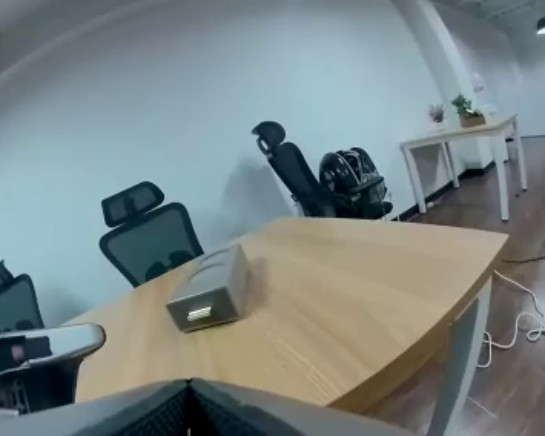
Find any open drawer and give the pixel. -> open drawer not visible
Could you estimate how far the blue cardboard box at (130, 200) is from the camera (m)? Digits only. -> blue cardboard box not visible
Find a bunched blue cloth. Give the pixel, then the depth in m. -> not in the image
